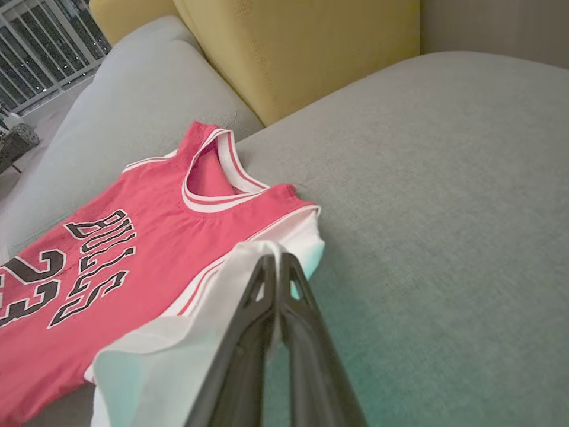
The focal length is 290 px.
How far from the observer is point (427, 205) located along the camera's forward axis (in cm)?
21.7

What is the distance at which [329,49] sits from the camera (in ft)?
1.596

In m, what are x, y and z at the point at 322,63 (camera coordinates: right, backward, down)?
(0.061, -0.498, -0.243)

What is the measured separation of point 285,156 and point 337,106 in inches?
4.33

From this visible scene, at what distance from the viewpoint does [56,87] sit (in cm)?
327.7

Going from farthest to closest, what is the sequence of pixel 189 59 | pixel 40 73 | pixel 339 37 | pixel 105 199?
pixel 40 73, pixel 189 59, pixel 339 37, pixel 105 199

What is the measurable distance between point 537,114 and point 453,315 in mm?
205

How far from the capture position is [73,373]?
15.5 cm

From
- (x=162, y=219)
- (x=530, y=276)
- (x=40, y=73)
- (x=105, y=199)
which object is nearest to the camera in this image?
(x=530, y=276)

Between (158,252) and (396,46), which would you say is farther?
(396,46)

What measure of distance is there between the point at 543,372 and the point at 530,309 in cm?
3.2

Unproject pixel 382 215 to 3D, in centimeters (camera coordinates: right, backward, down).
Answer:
(7.2, -22.1, 0.2)

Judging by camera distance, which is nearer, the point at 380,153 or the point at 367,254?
the point at 367,254

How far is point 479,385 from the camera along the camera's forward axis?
13.6cm

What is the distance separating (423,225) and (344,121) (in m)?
0.174

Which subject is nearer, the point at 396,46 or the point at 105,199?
the point at 105,199

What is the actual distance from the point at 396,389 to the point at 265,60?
49.1cm

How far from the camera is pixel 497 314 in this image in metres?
0.155

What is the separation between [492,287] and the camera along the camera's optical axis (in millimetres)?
165

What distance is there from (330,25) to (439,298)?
17.55 inches

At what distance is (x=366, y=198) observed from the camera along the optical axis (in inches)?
9.39

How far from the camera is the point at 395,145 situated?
0.276 m

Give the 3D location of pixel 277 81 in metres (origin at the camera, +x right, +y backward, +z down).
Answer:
(-0.012, -0.512, -0.222)
